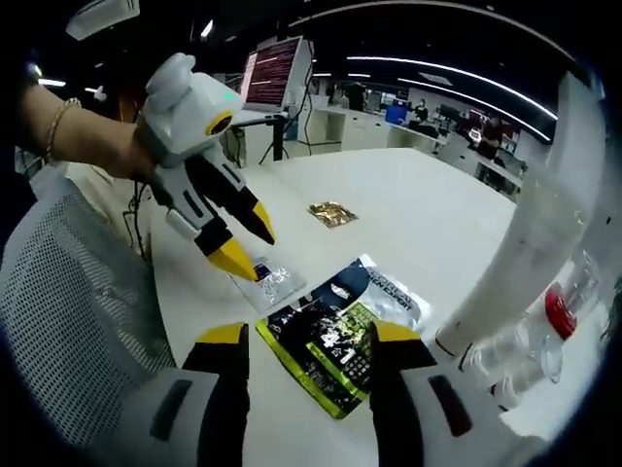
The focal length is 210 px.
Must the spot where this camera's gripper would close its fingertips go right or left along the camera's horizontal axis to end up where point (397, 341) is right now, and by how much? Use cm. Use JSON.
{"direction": "right", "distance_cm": 3.3}

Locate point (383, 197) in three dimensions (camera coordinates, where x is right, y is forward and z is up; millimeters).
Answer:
(161, 415, 78)

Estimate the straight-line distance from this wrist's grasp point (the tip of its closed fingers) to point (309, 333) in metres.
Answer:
0.058

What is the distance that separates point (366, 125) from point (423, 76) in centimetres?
343.4

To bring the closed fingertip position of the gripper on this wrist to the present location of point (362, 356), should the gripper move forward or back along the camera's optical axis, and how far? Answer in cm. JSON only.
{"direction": "forward", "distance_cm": 2.6}

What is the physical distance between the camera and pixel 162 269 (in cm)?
21.9

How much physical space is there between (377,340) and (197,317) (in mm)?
173

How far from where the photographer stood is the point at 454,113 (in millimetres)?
3400

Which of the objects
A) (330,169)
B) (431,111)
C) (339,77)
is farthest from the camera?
(339,77)

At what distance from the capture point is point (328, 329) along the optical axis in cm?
17.6

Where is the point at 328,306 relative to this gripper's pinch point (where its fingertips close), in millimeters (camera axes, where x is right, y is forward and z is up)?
(10, 69, -17)

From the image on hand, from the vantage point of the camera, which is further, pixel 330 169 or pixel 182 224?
pixel 330 169

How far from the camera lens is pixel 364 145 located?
2.580 meters

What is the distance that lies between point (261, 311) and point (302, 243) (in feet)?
0.380

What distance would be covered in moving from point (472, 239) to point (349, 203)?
0.270 m

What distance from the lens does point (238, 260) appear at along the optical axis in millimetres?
169

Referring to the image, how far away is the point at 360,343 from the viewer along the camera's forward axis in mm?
164

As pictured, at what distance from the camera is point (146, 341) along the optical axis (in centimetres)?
14.0

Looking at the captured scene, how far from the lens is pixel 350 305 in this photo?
198mm

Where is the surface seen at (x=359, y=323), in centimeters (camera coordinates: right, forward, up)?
(4.9, 18.1, -8.5)

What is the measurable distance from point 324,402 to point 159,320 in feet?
0.621

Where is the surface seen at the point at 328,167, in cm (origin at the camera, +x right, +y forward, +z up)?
(5.4, 53.8, 18.1)

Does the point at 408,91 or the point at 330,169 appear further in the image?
the point at 408,91

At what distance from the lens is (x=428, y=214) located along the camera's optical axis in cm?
37.7

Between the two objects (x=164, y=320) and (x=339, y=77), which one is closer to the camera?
(x=164, y=320)

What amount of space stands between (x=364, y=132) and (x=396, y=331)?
2.899 m

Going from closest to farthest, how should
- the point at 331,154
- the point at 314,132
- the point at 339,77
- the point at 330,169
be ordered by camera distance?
the point at 330,169 < the point at 331,154 < the point at 314,132 < the point at 339,77
